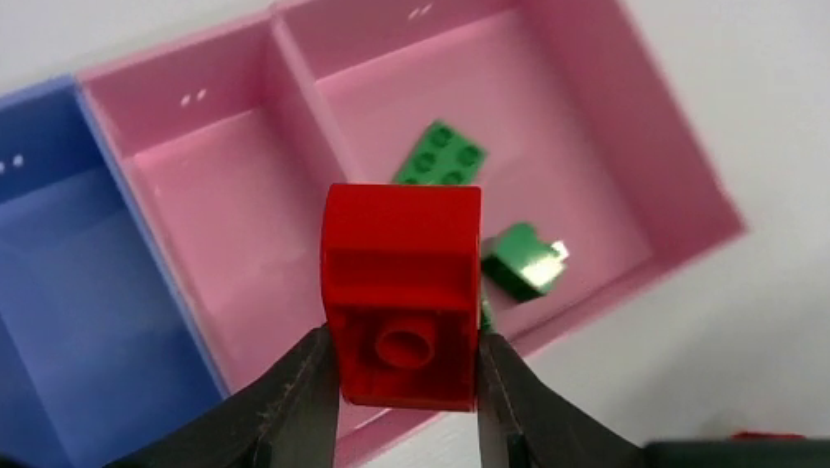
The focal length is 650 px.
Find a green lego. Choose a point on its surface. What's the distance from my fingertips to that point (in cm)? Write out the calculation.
Where the fingertips would meet: pixel (408, 345), depth ≈ 14.9 cm
Green lego: pixel (524, 264), depth ≈ 29.5 cm
Ahead = object depth - fingertip depth = 29.5 - 14.9 = 14.6 cm
Right of the fingertips ≈ 4.6 cm
Down from the fingertips ≈ -1.8 cm
Straight-line distance = √(ahead² + right² + down²) = √(14.6² + 4.6² + (-1.8)²) = 15.4 cm
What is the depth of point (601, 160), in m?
0.350
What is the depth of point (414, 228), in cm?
12.5
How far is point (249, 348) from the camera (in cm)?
28.8
